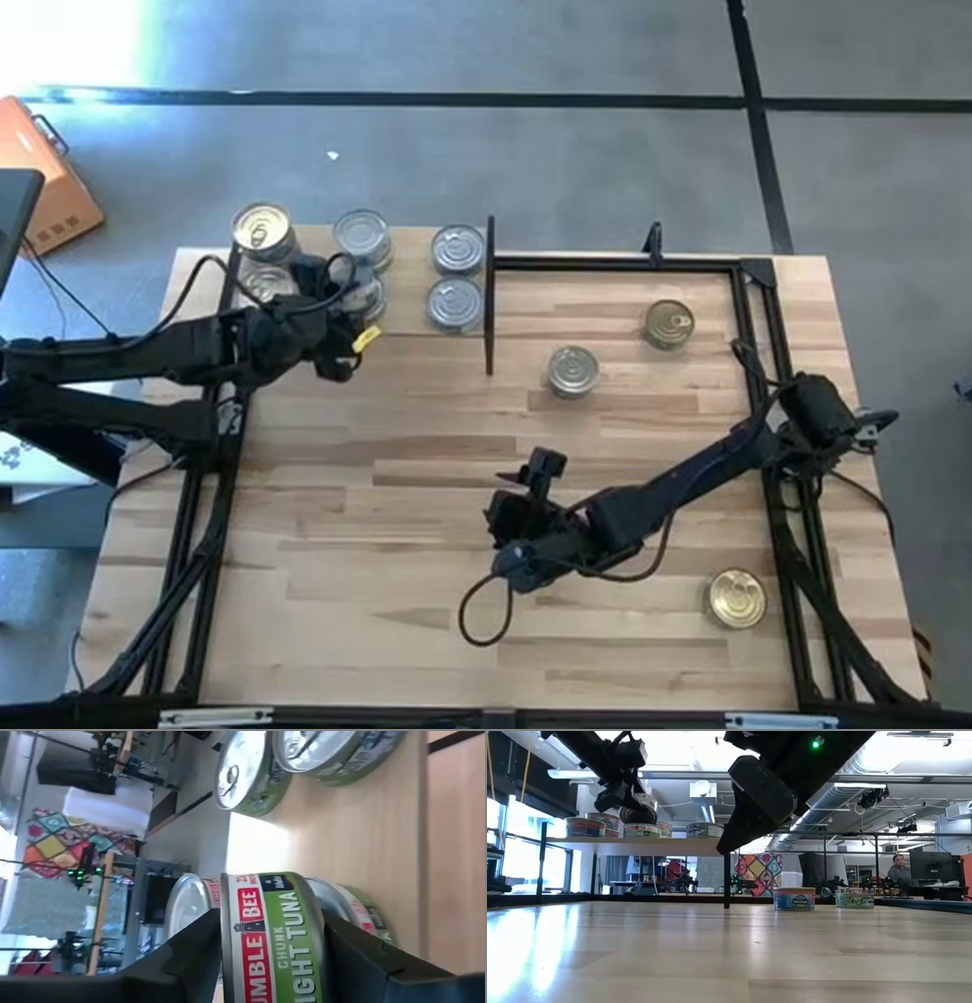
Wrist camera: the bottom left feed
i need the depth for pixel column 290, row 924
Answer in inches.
Approximately 3.2in.

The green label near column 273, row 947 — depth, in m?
Approximately 0.077m.

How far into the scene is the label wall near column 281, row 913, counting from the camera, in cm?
Approximately 8.2cm.

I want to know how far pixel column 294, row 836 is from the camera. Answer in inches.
Approximately 8.5in.

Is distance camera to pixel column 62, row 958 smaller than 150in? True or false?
True.

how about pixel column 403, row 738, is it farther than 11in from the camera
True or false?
False.

